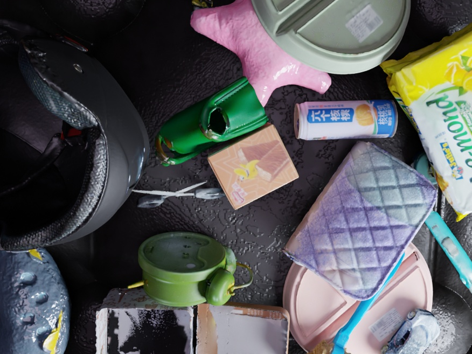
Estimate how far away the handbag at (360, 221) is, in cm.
67.4
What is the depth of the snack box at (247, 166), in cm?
66.4
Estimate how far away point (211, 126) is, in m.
0.596
